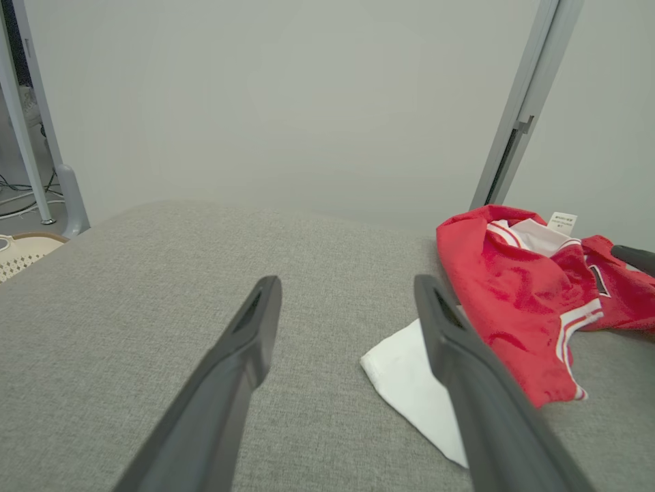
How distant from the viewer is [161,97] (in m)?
0.730

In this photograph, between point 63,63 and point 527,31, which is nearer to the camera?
point 527,31

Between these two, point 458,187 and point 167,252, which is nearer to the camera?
point 167,252

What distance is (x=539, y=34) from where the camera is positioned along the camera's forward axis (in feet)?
1.879

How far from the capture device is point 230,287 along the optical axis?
0.297 m

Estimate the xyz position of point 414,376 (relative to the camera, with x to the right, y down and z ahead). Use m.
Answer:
(0.059, 0.089, 0.219)

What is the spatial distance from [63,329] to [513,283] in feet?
1.147

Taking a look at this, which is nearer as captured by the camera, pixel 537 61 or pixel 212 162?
pixel 537 61

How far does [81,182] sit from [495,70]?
96.4 cm

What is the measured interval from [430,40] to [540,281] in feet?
1.721

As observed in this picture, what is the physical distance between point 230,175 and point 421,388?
694 mm

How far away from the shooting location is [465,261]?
11.84 inches

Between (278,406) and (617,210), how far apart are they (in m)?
0.843

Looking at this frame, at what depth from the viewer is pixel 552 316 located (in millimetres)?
232

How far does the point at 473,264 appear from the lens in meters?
0.300

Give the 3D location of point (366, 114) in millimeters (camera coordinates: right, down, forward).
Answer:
(79, -263, 684)

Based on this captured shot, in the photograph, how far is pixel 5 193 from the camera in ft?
4.107

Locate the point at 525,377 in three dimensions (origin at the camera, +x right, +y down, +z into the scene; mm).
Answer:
(104, 69, 164)

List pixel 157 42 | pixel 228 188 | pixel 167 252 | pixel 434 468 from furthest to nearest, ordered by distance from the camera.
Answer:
pixel 228 188
pixel 157 42
pixel 167 252
pixel 434 468

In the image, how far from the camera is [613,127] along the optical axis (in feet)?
2.011

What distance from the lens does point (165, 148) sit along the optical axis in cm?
78.7

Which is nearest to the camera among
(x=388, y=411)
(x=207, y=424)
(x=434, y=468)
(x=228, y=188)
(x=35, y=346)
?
(x=207, y=424)

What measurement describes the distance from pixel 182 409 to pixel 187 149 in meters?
0.807
